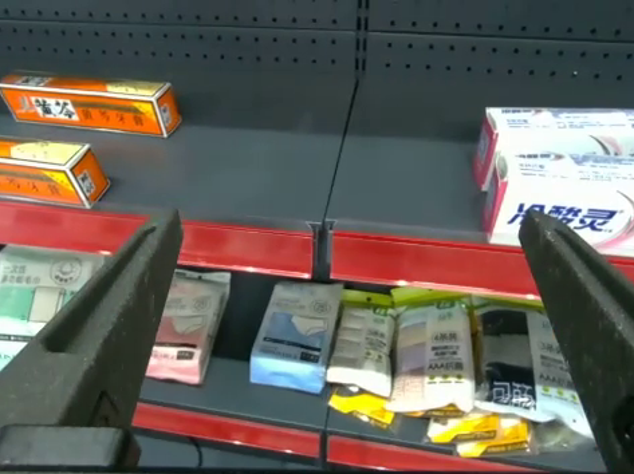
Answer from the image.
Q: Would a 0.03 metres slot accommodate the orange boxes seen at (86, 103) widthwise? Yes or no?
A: No
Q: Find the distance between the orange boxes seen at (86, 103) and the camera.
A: 17.9 inches, roughly.
